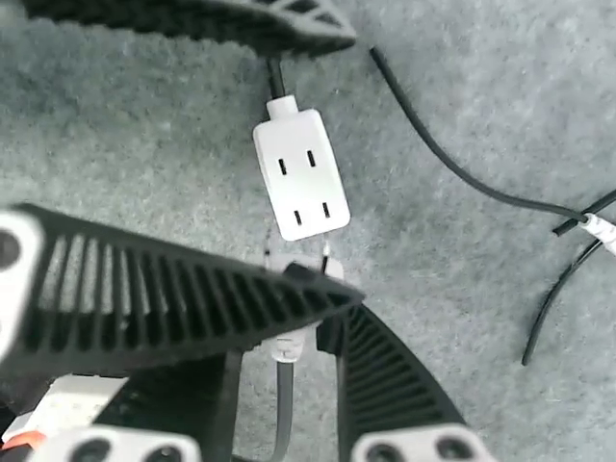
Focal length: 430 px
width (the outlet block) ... 3 centimeters
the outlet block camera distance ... 18 centimeters
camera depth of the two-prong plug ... 12 centimeters
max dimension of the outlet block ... 6 centimeters
